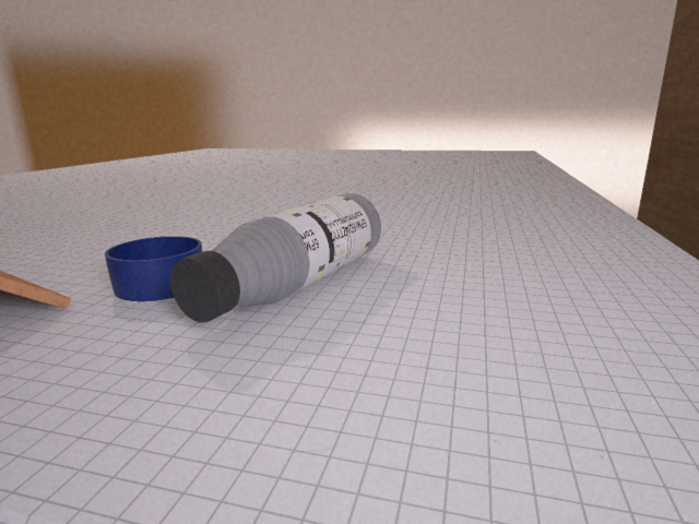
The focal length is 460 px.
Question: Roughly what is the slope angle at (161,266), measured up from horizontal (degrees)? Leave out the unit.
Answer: 89

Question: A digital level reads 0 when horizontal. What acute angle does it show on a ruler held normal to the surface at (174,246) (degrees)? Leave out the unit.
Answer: 2

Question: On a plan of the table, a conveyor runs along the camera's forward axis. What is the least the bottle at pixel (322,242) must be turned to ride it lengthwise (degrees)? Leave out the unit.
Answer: 30

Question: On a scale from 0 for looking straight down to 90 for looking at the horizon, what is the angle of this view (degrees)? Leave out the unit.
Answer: 72

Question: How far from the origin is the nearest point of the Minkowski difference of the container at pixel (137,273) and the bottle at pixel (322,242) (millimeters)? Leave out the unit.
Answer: 24

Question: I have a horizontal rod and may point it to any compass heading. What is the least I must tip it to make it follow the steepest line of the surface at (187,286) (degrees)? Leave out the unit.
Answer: 90

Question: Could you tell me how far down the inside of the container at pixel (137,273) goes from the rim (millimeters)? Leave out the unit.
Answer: 20

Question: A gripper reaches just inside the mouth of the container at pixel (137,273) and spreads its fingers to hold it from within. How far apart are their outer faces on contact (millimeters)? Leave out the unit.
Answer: 48

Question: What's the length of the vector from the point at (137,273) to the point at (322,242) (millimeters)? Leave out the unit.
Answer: 99

